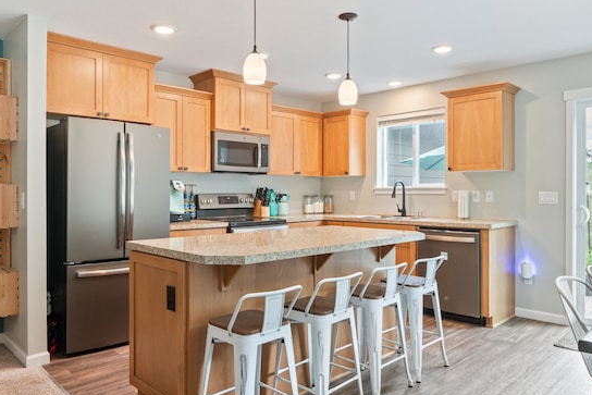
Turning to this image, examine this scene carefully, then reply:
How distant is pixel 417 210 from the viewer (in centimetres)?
532

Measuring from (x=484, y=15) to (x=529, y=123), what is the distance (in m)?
1.63

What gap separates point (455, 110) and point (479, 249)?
4.84 ft

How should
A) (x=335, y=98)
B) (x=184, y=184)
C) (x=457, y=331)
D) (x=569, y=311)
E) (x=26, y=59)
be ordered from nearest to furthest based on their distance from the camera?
(x=569, y=311) < (x=26, y=59) < (x=457, y=331) < (x=184, y=184) < (x=335, y=98)

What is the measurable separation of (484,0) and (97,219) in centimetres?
314

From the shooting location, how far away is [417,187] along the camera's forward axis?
5.33m

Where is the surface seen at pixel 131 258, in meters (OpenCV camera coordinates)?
(-0.95, 0.35, 2.59)

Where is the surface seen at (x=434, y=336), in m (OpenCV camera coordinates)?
(1.15, 1.15, 3.77)

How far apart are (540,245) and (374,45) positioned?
247 cm

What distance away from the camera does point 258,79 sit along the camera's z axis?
268 cm

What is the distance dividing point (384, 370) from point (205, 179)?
2.89 m

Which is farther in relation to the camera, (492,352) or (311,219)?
(311,219)

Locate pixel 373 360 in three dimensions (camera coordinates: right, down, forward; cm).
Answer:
(44, 91, 255)

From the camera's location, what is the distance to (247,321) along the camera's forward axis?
2084mm

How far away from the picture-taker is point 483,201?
476 centimetres

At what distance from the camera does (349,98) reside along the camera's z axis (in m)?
3.11

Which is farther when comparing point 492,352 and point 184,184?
point 184,184

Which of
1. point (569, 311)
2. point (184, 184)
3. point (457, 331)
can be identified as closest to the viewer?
point (569, 311)

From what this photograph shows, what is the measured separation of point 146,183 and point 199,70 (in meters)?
1.55

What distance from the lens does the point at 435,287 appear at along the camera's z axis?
307cm

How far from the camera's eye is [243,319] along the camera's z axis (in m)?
2.12

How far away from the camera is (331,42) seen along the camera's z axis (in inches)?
151

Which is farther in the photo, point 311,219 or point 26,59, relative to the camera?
point 311,219
